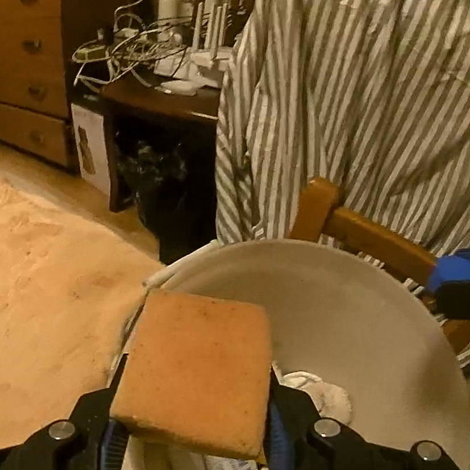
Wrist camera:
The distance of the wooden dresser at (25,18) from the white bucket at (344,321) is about 128.2 cm.
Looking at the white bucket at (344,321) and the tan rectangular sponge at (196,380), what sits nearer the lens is the tan rectangular sponge.
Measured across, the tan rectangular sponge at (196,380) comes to 3.9 cm.
